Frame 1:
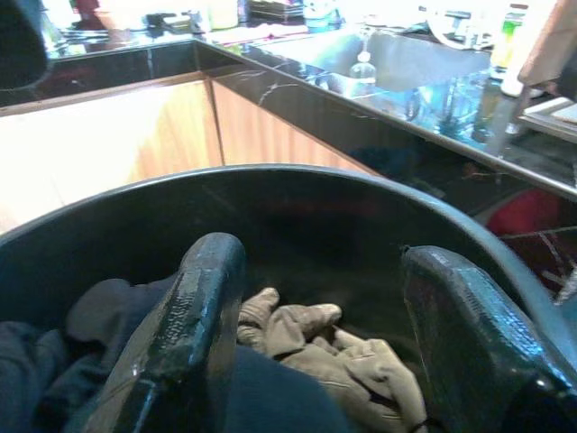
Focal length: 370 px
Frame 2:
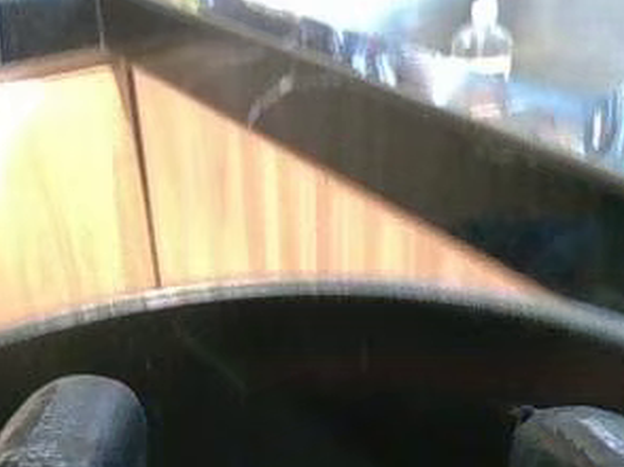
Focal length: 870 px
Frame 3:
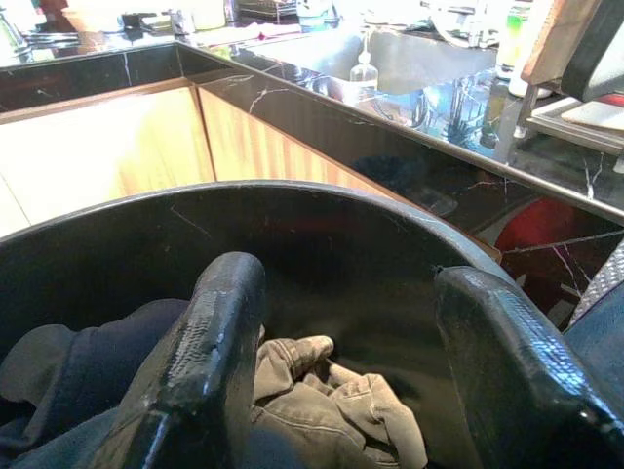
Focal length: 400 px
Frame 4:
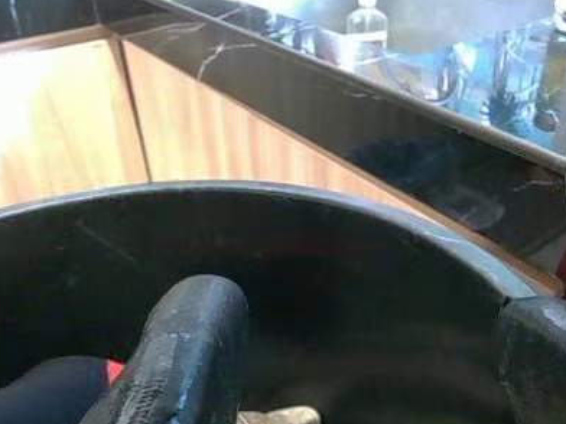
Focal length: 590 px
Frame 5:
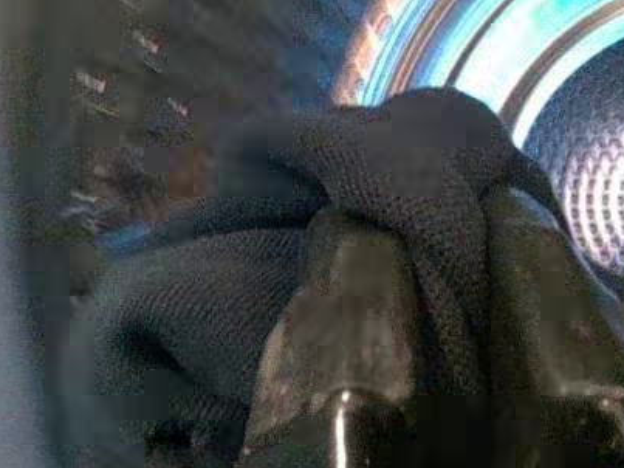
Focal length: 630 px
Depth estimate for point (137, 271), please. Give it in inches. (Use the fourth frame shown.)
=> 11.1 inches
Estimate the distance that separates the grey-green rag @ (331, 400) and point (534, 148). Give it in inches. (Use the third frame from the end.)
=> 13.2 inches
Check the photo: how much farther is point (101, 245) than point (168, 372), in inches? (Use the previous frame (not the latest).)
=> 8.1 inches
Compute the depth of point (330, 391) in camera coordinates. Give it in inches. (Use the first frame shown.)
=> 9.5 inches
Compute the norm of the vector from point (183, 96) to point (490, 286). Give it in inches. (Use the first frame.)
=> 48.2 inches
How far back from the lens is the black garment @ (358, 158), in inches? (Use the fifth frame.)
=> 3.0 inches
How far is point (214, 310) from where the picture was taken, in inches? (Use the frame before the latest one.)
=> 3.4 inches
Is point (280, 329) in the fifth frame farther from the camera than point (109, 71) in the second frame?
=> no
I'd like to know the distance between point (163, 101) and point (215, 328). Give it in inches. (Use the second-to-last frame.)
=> 40.6 inches
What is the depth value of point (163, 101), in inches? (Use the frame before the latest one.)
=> 42.2 inches
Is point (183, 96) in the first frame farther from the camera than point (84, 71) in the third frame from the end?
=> yes
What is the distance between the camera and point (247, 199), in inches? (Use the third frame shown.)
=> 10.4 inches
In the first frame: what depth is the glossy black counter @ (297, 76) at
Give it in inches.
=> 28.9 inches
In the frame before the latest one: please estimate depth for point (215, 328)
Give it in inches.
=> 3.2 inches
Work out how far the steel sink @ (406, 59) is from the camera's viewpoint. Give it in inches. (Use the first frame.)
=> 42.5 inches
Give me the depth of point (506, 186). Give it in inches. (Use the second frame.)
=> 24.0 inches
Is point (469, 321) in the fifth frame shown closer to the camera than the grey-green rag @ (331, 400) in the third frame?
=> yes
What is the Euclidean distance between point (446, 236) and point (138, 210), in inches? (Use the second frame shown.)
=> 28.7 inches
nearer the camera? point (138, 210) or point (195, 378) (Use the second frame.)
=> point (195, 378)
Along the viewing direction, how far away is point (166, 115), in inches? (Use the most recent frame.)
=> 15.0 inches
